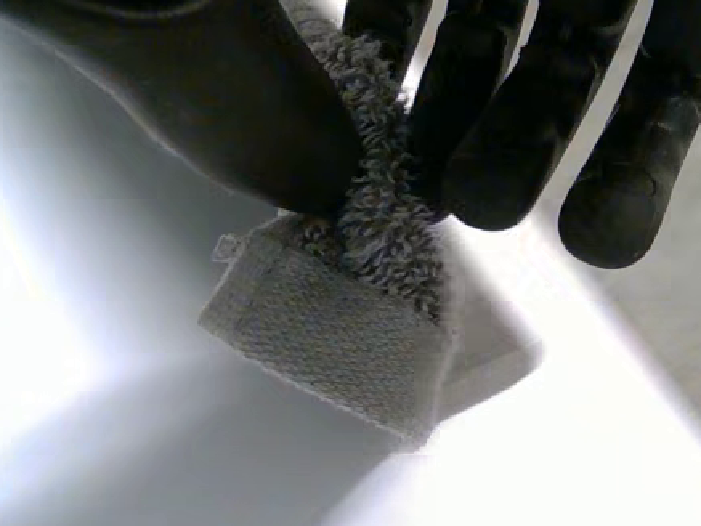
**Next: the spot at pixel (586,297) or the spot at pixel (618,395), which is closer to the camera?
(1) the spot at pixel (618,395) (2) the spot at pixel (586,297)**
(1) the spot at pixel (618,395)

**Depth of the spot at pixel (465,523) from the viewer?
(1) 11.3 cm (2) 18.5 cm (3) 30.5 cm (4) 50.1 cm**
(3) 30.5 cm

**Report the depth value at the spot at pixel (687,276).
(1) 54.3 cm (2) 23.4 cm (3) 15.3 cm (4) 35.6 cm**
(1) 54.3 cm

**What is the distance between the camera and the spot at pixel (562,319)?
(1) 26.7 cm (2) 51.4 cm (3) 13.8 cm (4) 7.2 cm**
(2) 51.4 cm

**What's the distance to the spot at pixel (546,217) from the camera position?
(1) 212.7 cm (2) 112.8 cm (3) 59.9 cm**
(3) 59.9 cm

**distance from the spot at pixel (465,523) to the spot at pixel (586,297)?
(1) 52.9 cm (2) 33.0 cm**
(2) 33.0 cm

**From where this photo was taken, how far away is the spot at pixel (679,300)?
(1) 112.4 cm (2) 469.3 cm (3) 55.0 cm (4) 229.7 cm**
(3) 55.0 cm

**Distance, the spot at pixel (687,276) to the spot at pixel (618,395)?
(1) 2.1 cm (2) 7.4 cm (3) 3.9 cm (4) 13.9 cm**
(4) 13.9 cm

